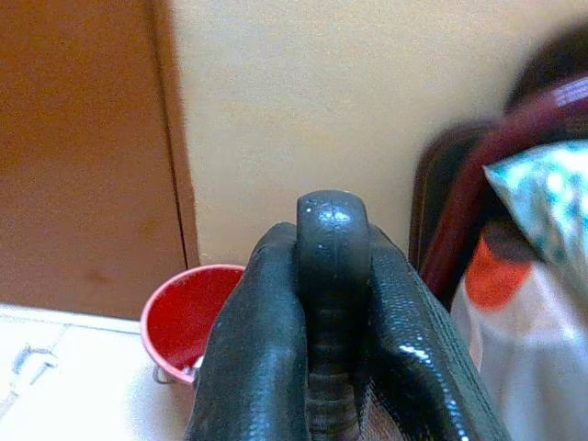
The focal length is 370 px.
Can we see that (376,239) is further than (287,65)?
No

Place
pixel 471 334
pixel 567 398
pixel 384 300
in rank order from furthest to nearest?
pixel 471 334 > pixel 567 398 > pixel 384 300

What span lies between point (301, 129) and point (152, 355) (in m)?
0.484

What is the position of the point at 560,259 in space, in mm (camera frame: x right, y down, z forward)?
(305, 49, 423)

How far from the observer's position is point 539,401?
418 millimetres

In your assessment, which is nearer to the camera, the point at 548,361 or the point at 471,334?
the point at 548,361

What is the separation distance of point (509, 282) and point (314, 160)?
0.378 m

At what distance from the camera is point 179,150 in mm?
735

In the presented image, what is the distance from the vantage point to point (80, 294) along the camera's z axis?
3.203 feet

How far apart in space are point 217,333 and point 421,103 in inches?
24.97

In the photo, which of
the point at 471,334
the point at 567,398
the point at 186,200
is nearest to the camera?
the point at 567,398

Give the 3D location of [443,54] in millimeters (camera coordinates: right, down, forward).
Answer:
(231, -250, 574)

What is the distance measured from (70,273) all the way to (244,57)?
0.712m

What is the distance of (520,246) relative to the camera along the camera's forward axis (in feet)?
1.592

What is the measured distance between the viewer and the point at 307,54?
59.4cm

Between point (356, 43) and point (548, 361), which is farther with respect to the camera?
point (356, 43)

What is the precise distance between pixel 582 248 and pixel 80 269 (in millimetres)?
999

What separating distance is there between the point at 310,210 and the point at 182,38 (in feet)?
2.087

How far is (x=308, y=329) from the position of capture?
0.070m

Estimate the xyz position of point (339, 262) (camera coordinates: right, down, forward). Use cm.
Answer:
(0.8, 0.8, 6.7)

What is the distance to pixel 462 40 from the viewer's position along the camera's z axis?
56.2 centimetres

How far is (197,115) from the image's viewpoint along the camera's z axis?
68.4 cm

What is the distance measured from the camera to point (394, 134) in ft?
2.143
